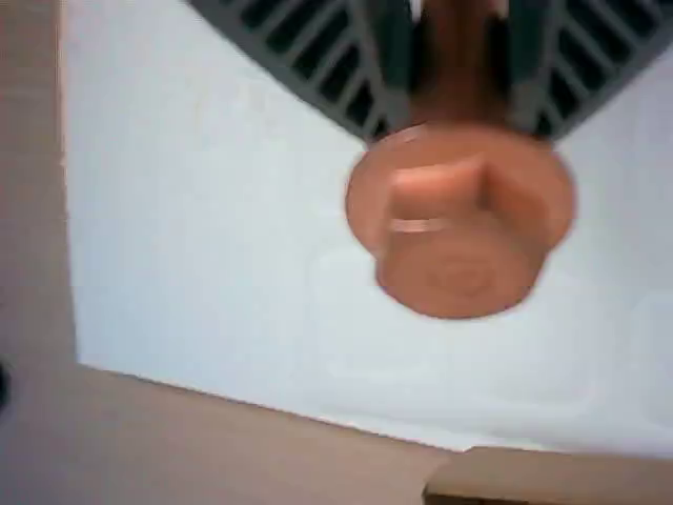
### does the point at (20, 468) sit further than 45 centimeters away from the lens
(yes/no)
No

